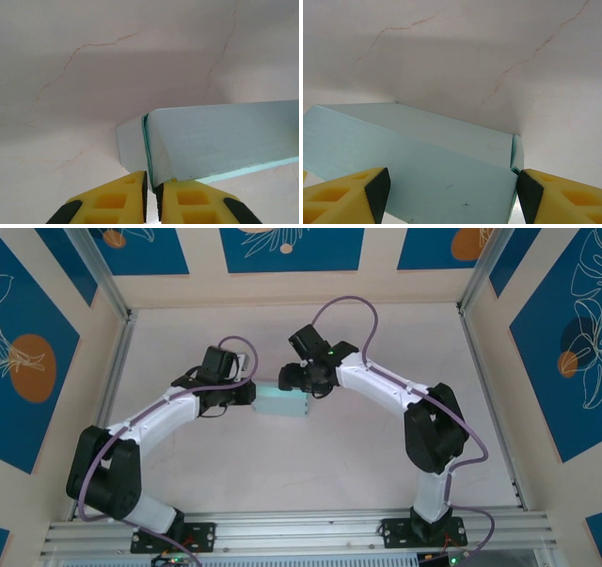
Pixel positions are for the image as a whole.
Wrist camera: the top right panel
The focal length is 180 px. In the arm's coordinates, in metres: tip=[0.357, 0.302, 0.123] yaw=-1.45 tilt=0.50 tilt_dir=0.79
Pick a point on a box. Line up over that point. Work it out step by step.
Box: pixel (420, 135)
Where the gripper would land: (454, 177)
Gap right in the picture ~ -0.027 m
Gap up in the picture ~ 0.017 m
Picture right, in the arm's axes = (cos(yaw), sin(yaw)) = (cos(-1.45), sin(-1.45)) = (0.121, -0.993)
Picture up, in the arm's axes = (-sin(yaw), cos(yaw)) = (0.993, 0.121)
Move = gap right * picture right + gap up * picture up = -0.027 * (0.121, -0.993) + 0.017 * (0.993, 0.121) = (0.014, 0.029) m
New position = tip + move = (0.357, 0.302) + (0.014, 0.029) = (0.371, 0.331) m
Length of the move = sqrt(0.014**2 + 0.029**2) = 0.032 m
Lined up before moving (within 0.02 m)? 0.032 >= 0.02, so no
